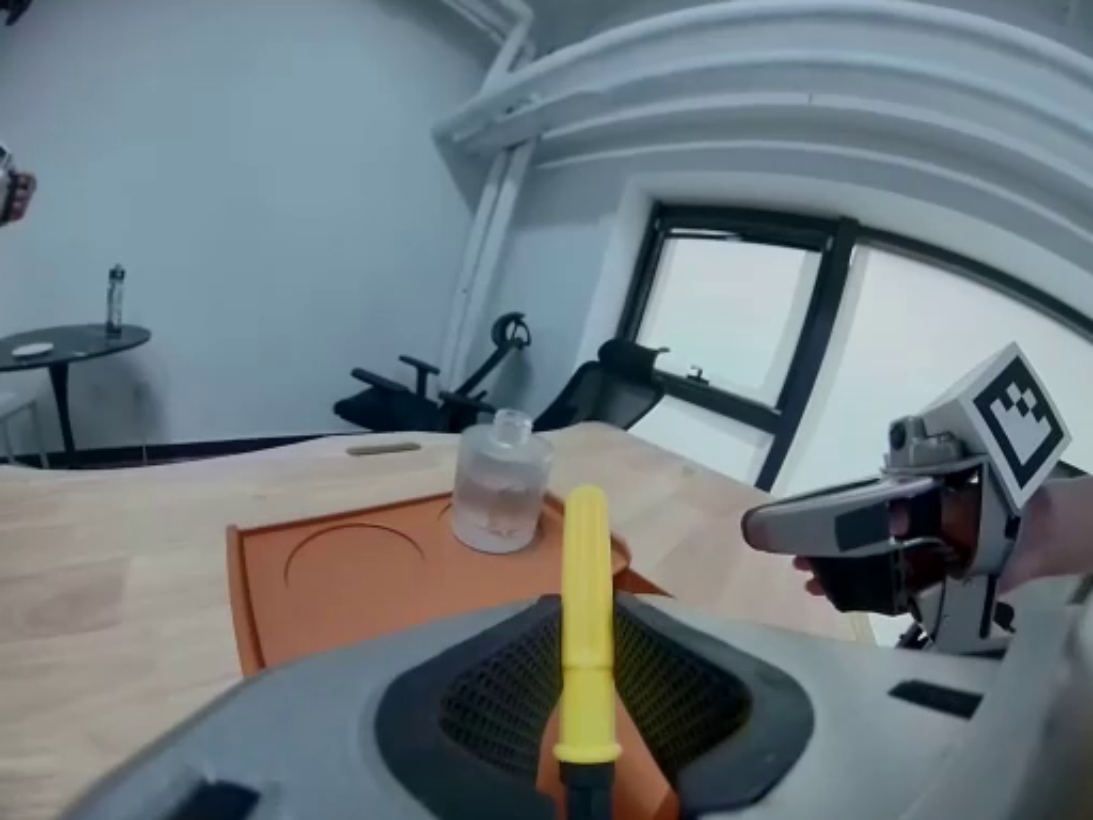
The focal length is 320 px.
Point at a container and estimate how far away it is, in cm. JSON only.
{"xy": [496, 490], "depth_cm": 19.6}
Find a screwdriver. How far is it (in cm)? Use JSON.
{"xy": [581, 618], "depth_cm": 10.0}
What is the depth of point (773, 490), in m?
1.19
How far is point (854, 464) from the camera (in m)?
1.02
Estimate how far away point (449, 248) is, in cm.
175.2
